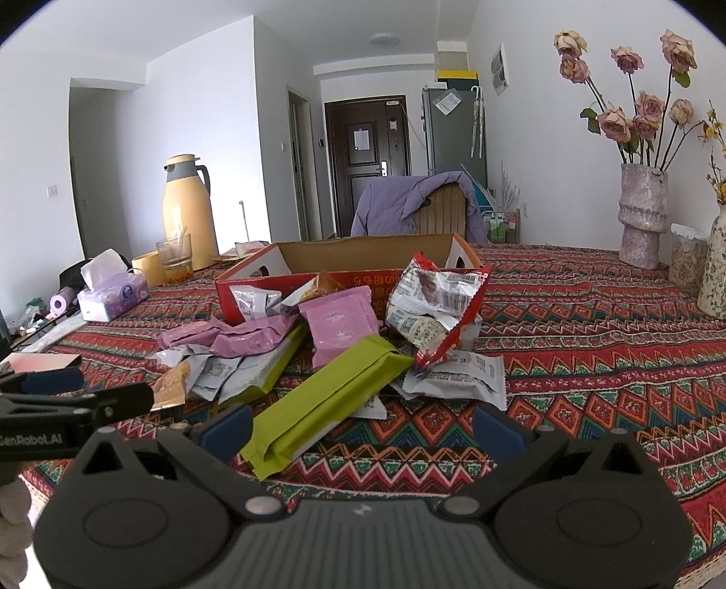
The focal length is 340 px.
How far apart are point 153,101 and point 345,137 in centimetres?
279.4

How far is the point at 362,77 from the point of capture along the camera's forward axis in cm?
384.4

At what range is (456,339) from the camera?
0.248 metres

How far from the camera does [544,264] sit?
602 mm

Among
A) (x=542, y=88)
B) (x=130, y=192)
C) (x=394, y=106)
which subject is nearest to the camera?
(x=542, y=88)

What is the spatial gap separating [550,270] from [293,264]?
1.606 feet

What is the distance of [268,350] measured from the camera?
0.313m

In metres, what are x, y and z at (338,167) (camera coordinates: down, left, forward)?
(-2.357, 0.375, 4.569)

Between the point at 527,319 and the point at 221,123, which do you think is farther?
the point at 221,123

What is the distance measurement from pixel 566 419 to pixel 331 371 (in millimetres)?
190

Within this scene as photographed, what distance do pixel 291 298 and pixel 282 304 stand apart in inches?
0.47

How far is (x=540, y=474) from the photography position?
2.57 inches

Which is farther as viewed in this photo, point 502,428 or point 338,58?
point 338,58

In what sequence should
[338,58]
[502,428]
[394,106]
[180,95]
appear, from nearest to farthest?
1. [502,428]
2. [180,95]
3. [338,58]
4. [394,106]

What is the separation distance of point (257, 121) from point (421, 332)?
3.014m

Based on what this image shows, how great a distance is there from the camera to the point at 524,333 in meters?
0.361

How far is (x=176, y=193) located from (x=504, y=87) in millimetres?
2229

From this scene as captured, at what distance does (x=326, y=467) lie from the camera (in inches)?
8.42

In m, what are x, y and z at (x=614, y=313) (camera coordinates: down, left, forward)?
(-0.021, -0.356, 0.384)

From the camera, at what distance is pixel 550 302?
432 mm

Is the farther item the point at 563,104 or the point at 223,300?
the point at 563,104

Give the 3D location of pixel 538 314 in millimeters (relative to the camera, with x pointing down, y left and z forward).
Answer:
(-18, -228, 402)

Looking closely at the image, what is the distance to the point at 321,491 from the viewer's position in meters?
0.195
